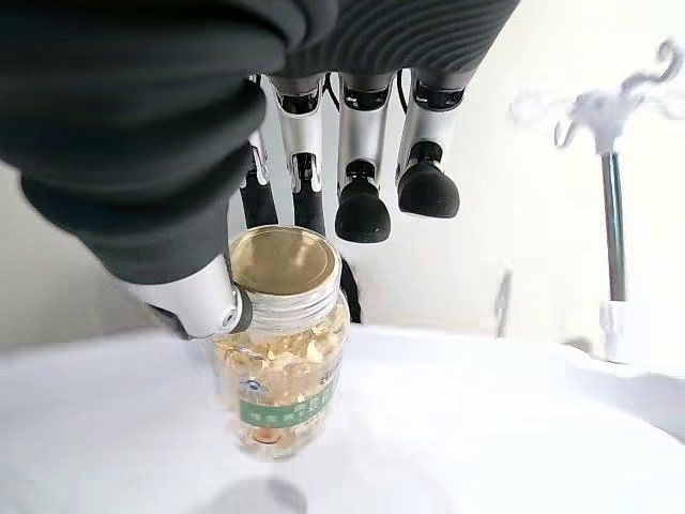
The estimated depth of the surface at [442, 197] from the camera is 10.5 cm.
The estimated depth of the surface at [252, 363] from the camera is 9.5 cm.
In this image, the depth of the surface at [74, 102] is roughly 3.5 cm.
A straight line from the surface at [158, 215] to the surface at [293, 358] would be 6.5 cm long.
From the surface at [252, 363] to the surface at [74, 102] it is 7.6 cm.
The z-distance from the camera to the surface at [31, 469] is 22.3 cm.
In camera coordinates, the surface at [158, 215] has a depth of 4.6 cm.
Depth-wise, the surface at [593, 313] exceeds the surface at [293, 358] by 43.8 cm.
